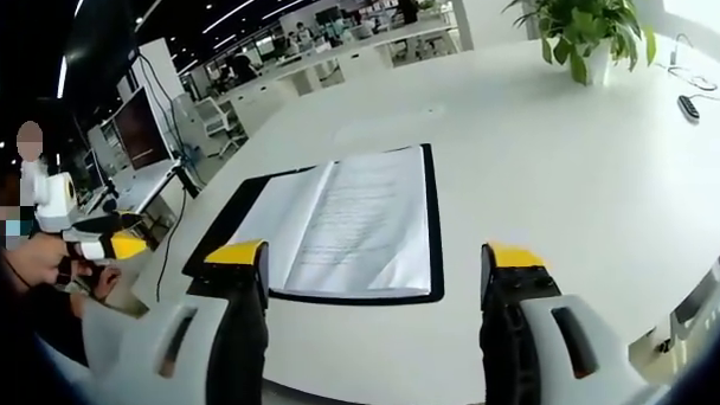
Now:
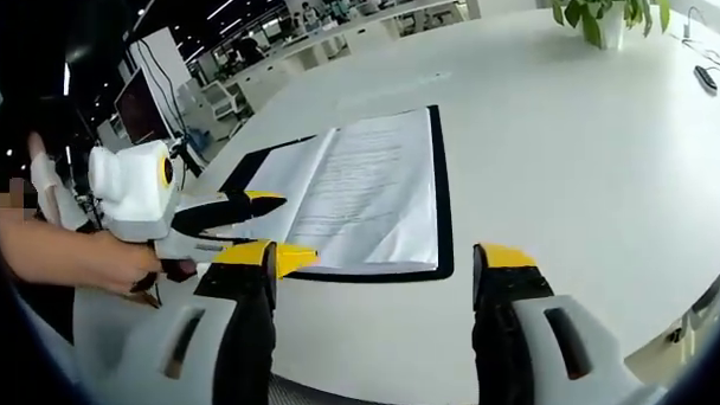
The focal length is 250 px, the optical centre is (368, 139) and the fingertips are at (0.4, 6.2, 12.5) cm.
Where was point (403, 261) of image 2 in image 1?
[401, 287]
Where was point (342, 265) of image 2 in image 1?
[346, 291]
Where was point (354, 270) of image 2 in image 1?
[357, 295]
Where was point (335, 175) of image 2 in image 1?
[336, 209]
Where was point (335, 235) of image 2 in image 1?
[339, 263]
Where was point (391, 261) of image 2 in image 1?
[390, 287]
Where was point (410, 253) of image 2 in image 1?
[407, 280]
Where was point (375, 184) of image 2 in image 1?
[374, 218]
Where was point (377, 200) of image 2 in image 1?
[376, 233]
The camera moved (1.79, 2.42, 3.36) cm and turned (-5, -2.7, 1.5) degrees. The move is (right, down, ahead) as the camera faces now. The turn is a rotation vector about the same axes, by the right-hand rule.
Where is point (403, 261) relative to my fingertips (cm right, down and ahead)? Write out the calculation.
Same point in image 1: (401, 287)
Lens distortion: too large to triangulate
Depth: about 20.7 cm
Right of the camera: about 3.1 cm
Down from the camera: about 11.1 cm
From the fingertips = (right, down, depth) - fingertips = (3.1, 11.1, 20.7) - (0.4, 6.2, 12.5) = (2.7, 4.9, 8.2) cm
Is that point where the fingertips would close? no
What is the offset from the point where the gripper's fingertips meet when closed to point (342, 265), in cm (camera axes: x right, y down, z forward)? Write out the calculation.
Same point in image 1: (346, 291)
Lens distortion: noticeable, but triangulation still works here
With the camera's turn undone = (346, 291) rotated by (5, 2.7, -1.5) degrees = (362, 263)
Disparity in x = 362 - 342 = 20 px
Pixels from centre = 362 - 368 = -6 px
Depth = (focal length * move right - pixels from centre * move ahead) / disparity = (250 * 1.79 - (-6) * 3.36) / 20 = (447.5 - (-20.16)) / 20 = 467.66 / 20 = 23.4 cm
Right of the camera: about -2.7 cm
Down from the camera: about 13.1 cm
From the fingertips = (right, down, depth) - fingertips = (-2.7, 13.1, 23.4) - (0.4, 6.2, 12.5) = (-3.1, 6.9, 10.9) cm
Is that point where the fingertips would close? no
